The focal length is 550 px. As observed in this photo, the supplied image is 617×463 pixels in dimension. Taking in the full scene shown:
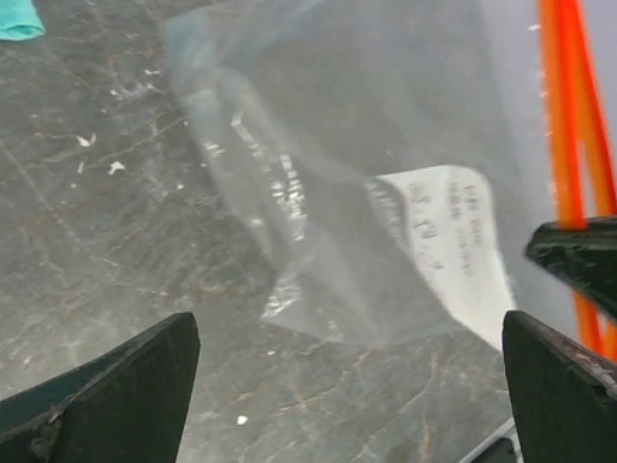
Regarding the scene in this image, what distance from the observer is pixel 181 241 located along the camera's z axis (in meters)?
0.406

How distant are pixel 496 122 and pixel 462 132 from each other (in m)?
0.076

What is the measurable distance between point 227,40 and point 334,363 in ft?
0.920

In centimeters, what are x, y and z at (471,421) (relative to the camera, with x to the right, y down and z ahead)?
(17.5, 20.3, 57.0)

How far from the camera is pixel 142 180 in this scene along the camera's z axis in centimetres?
39.5

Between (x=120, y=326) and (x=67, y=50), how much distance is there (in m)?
0.184

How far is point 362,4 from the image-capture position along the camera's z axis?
1.817ft

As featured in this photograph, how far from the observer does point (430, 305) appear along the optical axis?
556 millimetres

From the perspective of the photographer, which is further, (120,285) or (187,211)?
(187,211)

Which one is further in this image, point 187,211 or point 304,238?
point 304,238

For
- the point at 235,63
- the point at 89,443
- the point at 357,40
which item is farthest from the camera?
the point at 357,40

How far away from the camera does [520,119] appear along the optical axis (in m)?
0.696

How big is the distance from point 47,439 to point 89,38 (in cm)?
36.4

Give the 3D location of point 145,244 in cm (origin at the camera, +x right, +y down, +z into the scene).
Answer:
(-11.1, 0.9, 39.0)

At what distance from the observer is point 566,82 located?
169 mm

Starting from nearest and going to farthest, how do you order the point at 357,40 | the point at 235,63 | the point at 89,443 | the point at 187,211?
the point at 89,443 < the point at 187,211 < the point at 235,63 < the point at 357,40

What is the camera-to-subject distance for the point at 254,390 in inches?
16.69

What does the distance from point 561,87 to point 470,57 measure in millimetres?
525

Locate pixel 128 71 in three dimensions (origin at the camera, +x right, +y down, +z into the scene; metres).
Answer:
(-0.125, -0.111, 0.400)

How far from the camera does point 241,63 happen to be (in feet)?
1.503

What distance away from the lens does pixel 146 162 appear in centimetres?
39.9

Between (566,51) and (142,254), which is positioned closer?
(566,51)

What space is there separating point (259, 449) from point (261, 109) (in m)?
0.270
